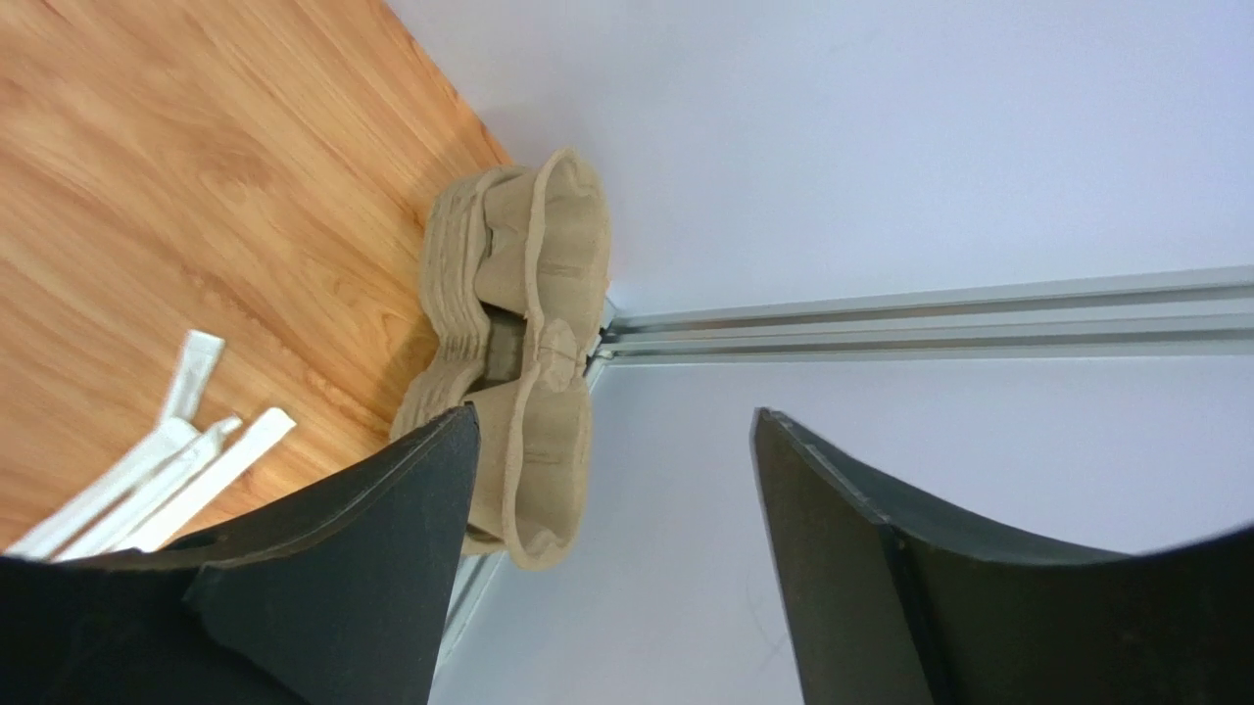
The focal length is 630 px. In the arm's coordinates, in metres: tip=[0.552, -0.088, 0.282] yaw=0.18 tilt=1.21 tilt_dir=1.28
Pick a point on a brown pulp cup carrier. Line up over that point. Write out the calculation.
Brown pulp cup carrier: at (515, 246)
Where the gripper would land: (234, 420)
Error right in the picture ≈ 0.103 m
Error up in the picture ≈ 0.094 m
Picture right, in the arm's axes = (cos(yaw), sin(yaw)) = (cos(0.18), sin(0.18)) = (0.984, 0.179)
Picture up, in the arm's axes = (-sin(yaw), cos(yaw)) = (-0.179, 0.984)
Move = error right × picture right + error up × picture up = 0.103 × (0.984, 0.179) + 0.094 × (-0.179, 0.984) = (0.085, 0.111) m
Target = tip + move = (0.552, -0.088) + (0.085, 0.111) = (0.637, 0.023) m
Distance to move = √(0.085² + 0.111²) = 0.140 m
Lined up to begin with (within 0.02 m)? 0.140 ≥ 0.02, so no
